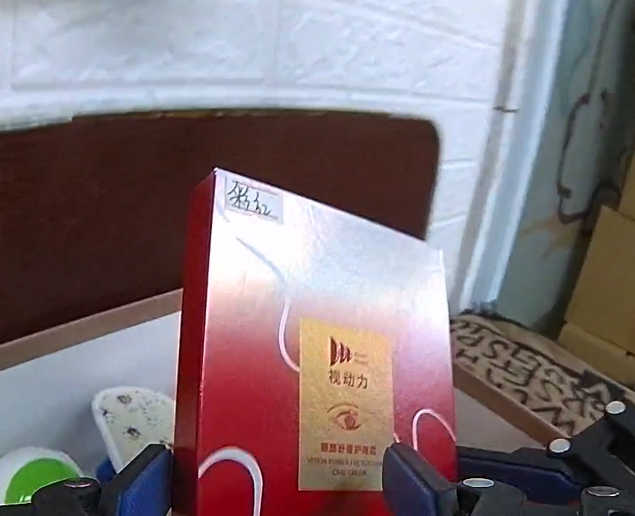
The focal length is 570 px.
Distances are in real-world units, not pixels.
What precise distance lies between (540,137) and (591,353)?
68.0 centimetres

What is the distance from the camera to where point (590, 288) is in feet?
3.943

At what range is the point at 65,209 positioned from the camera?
29.3cm

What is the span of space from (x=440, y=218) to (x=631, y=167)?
2.179 feet

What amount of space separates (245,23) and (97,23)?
0.381 ft

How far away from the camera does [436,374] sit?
0.175m

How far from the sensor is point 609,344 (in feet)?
3.942

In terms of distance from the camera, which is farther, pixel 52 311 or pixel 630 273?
pixel 630 273

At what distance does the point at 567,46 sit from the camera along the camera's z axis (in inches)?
32.26

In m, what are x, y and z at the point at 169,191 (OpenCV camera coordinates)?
(-0.089, -0.042, 0.342)

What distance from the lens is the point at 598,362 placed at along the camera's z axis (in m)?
1.209

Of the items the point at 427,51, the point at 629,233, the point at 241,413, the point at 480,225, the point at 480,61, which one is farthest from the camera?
the point at 629,233

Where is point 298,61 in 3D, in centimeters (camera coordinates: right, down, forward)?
(-1.3, -15.6, 43.6)

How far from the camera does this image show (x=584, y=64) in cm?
89.9

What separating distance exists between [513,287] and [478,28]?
0.508m

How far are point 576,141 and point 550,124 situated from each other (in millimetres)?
175

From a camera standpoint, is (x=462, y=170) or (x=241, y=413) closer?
(x=241, y=413)

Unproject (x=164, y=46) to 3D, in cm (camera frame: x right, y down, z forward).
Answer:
(-9.5, -13.7, 34.3)

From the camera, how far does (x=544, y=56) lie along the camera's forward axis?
2.339ft

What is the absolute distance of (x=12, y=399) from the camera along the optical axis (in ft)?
0.938

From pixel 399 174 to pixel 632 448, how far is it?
0.370m

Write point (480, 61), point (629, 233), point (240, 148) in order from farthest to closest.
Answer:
point (629, 233)
point (480, 61)
point (240, 148)

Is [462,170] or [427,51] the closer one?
[427,51]
